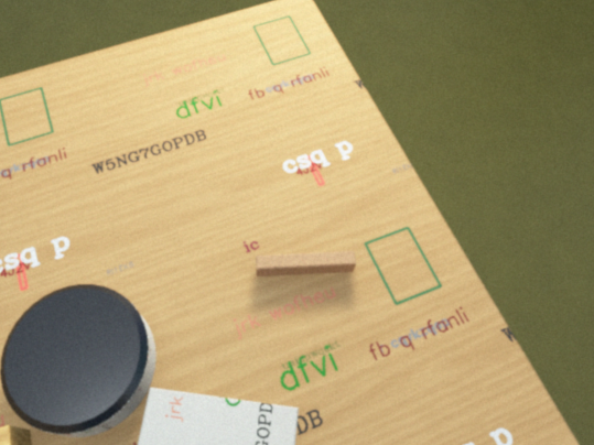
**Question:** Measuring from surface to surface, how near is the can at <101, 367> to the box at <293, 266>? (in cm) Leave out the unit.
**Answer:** 7.7

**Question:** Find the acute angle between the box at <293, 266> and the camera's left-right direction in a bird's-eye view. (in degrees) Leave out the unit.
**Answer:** 4

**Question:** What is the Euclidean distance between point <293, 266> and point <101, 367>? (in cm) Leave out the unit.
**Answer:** 13.2

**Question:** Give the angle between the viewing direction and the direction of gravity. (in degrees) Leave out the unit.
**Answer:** 25

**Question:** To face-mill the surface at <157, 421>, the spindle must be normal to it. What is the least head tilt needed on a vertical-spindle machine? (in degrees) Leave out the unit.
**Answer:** 0

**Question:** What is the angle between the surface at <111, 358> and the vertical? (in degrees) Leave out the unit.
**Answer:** 90

